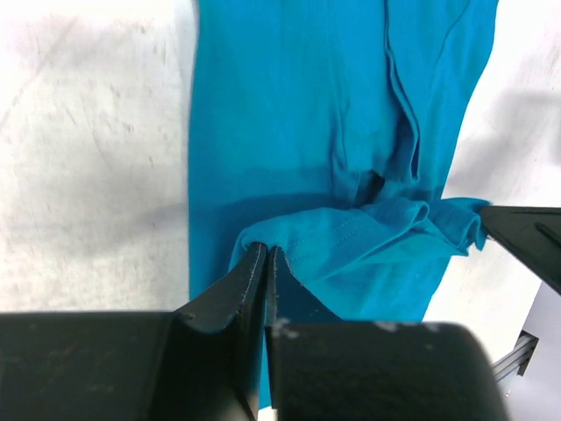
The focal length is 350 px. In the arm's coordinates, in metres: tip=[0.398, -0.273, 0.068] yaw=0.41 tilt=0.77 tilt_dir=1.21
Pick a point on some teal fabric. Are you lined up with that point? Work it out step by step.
Teal fabric: pixel (330, 103)
Going straight down, the gripper lands at: (220, 219)
Gap right in the image ≈ 0.072 m
Gap up in the image ≈ 0.058 m
Image right, in the arm's axes = (cos(yaw), sin(yaw)) = (cos(0.41), sin(0.41)) = (0.917, 0.399)
Image up, in the arm's axes = (-sin(yaw), cos(yaw)) = (-0.399, 0.917)
Move = gap right · image right + gap up · image up = 0.072 · (0.917, 0.399) + 0.058 · (-0.399, 0.917) = (0.043, 0.082) m
Goal = tip + move = (0.398, -0.273) + (0.043, 0.082) = (0.441, -0.191) m
Distance to move = √(0.043² + 0.082²) = 0.093 m
Lined up (within 0.02 m)? 0.093 ≥ 0.02, so no
